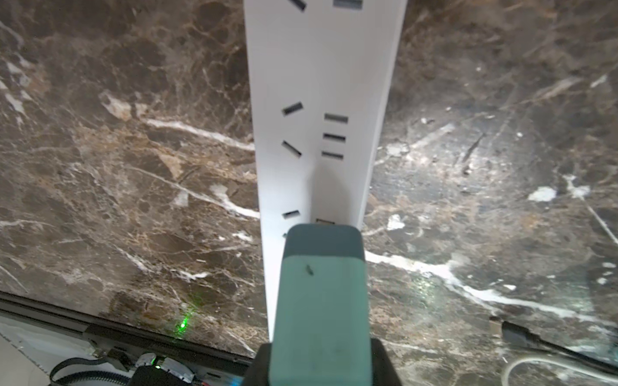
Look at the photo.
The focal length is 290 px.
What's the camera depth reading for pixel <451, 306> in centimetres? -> 17.3 centimetres.
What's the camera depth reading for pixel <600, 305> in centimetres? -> 14.4 centimetres.
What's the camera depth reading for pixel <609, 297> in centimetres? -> 14.0 centimetres.
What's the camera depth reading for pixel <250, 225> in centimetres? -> 17.7 centimetres.
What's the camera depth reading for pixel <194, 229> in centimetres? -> 19.3 centimetres.
